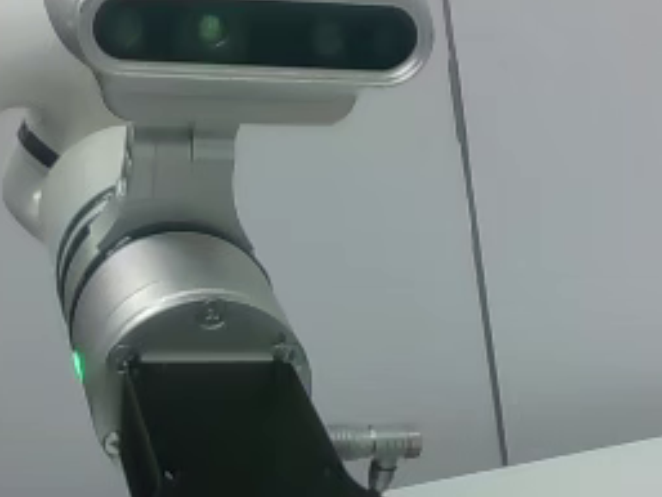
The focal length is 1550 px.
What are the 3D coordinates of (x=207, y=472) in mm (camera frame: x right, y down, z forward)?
(-29, 53, 369)

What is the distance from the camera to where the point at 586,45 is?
2.820 ft

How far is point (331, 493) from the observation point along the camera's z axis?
367mm

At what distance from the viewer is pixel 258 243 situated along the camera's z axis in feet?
2.848

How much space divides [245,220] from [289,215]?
24 millimetres

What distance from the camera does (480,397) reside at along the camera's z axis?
889mm

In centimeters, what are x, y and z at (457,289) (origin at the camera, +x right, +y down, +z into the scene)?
(7.1, 2.3, 87.8)

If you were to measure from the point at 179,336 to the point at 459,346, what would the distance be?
18.86 inches

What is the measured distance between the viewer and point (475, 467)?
0.891 metres

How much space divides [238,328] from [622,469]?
40.4 cm

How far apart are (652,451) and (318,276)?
206 mm

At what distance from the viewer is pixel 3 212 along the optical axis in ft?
2.788

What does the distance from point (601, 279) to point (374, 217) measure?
0.433 ft

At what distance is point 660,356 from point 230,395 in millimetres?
533

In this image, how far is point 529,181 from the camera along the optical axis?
2.856 feet

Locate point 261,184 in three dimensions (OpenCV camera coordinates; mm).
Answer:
(-38, -35, 863)

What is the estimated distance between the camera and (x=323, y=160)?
863 millimetres

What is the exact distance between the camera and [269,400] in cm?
40.2
